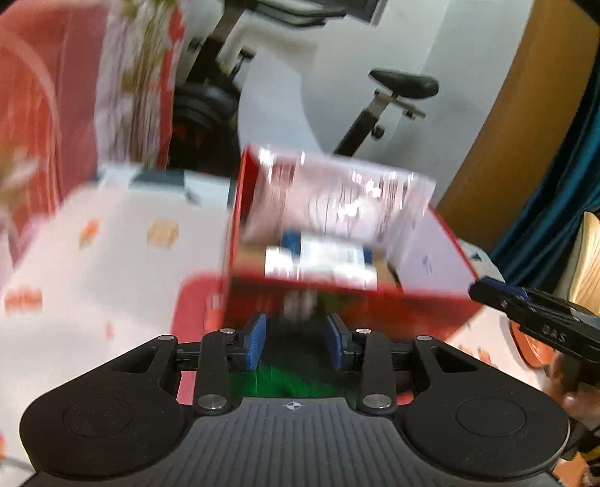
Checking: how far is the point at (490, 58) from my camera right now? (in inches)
21.6 inches

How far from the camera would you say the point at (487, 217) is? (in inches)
29.7 inches

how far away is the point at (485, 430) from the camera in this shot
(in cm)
4.0 centimeters

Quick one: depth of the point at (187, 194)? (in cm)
44.7 centimeters

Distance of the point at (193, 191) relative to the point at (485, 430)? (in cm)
49.5 centimeters

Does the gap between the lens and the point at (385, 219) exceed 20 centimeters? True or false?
true

